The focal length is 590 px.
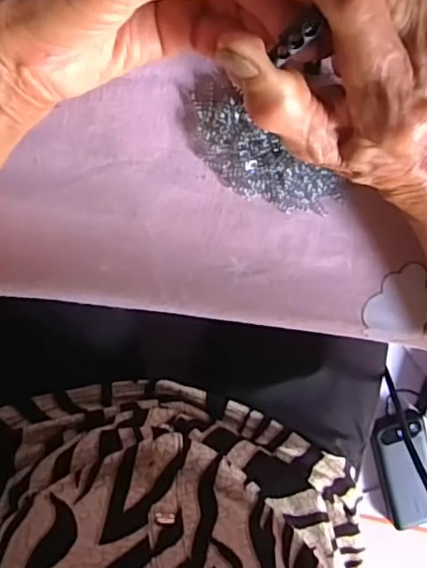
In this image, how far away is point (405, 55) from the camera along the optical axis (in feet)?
0.638

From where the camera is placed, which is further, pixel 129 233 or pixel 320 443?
pixel 320 443

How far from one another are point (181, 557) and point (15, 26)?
289 mm

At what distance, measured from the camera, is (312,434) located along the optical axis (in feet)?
1.622

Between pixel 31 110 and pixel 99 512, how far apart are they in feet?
0.814

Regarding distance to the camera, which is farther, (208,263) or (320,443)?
(320,443)

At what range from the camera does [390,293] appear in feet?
1.176

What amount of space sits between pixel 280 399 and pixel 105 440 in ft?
0.500

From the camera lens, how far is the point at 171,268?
33.6cm

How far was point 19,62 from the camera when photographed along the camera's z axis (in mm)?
225

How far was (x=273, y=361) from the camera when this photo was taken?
50.3 centimetres

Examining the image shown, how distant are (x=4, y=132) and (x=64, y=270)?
0.319 ft

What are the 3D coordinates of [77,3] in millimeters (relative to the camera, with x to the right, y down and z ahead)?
(-47, -97, 199)

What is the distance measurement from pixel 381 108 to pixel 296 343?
320 millimetres

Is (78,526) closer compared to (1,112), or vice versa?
(1,112)

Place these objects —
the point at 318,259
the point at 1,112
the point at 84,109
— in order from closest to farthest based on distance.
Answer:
the point at 1,112 → the point at 84,109 → the point at 318,259

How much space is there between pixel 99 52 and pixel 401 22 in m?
0.122

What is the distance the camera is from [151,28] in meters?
0.246

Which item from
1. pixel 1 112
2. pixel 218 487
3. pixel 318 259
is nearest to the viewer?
pixel 1 112

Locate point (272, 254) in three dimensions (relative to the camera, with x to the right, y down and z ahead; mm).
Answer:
(35, -17, 345)

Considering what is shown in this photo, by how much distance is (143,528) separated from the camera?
0.367m

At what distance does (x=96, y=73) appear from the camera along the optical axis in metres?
0.250

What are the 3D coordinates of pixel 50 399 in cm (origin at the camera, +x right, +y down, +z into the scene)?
(-13.2, 9.4, 48.1)
